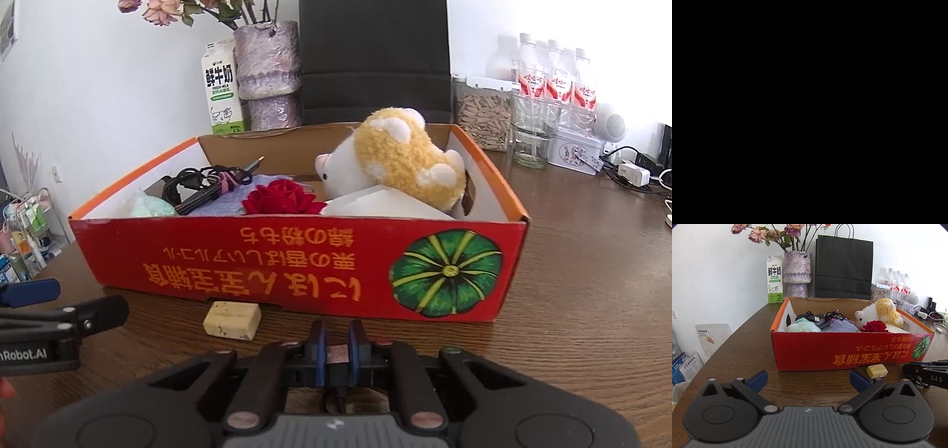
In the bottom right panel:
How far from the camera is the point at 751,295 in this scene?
0.663 m

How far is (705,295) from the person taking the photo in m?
0.654

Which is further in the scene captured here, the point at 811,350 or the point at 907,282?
the point at 907,282

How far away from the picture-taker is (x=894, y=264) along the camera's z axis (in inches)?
20.39

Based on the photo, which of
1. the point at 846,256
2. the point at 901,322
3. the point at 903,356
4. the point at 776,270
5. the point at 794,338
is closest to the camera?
the point at 794,338

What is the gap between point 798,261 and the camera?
468 millimetres

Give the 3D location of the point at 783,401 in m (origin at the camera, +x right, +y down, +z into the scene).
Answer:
(-0.033, 0.081, 0.154)

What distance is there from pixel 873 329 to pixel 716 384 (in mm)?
232

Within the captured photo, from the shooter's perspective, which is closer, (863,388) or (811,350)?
(863,388)

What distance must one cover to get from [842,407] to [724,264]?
881mm

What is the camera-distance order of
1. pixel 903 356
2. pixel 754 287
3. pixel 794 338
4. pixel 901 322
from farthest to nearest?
1. pixel 754 287
2. pixel 901 322
3. pixel 903 356
4. pixel 794 338

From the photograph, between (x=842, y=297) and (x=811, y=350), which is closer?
(x=811, y=350)

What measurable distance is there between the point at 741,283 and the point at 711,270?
27.9 cm

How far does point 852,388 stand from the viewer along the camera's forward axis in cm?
17.0

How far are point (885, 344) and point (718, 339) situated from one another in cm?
105.2

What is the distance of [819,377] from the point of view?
19.1 centimetres

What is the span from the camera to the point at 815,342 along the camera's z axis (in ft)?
0.558

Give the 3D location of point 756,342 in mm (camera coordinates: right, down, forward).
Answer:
(-122, 7, 279)

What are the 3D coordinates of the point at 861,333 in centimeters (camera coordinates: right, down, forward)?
(7.0, -0.7, 16.3)

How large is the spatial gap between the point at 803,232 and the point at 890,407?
0.621 meters

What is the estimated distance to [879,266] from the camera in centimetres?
54.3

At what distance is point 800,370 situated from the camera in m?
0.198

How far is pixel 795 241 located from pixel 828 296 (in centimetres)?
29.0
